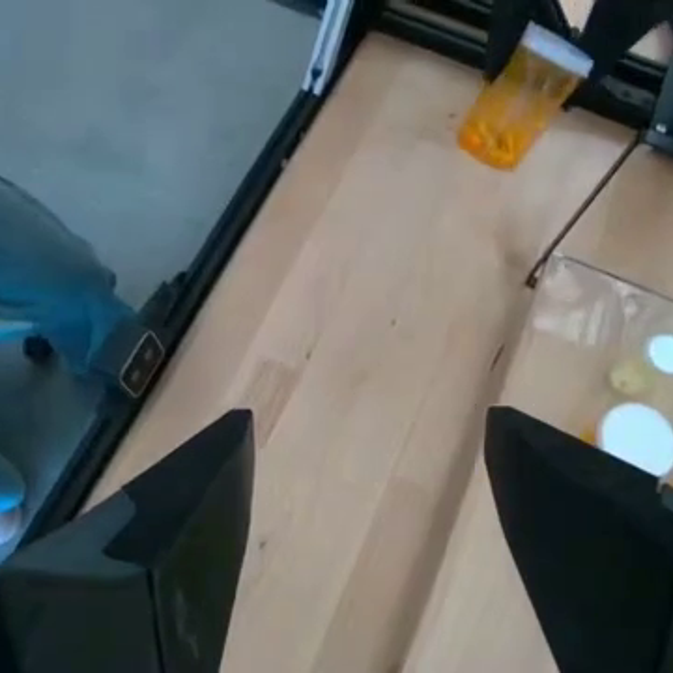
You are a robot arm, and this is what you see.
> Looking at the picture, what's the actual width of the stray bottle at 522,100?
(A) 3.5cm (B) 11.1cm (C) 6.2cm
(A) 3.5cm
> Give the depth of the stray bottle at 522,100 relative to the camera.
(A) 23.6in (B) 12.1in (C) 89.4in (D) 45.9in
(B) 12.1in
